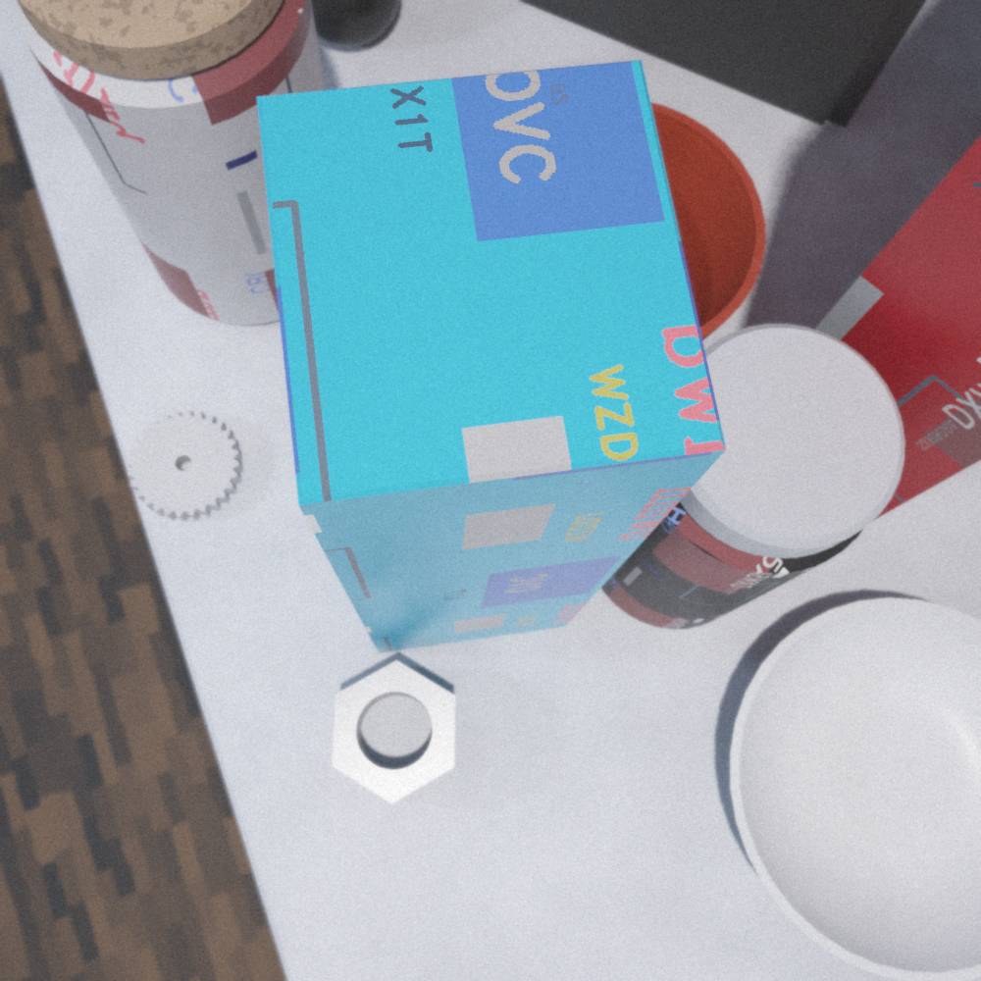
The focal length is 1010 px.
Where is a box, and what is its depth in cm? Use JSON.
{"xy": [483, 341], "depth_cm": 15.7}
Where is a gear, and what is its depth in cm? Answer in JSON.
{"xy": [177, 450], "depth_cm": 35.6}
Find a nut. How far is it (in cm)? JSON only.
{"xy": [356, 711], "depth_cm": 32.3}
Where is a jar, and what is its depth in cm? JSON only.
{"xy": [770, 478], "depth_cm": 23.3}
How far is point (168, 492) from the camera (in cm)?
35.2
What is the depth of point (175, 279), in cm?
34.9
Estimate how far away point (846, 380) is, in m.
0.241
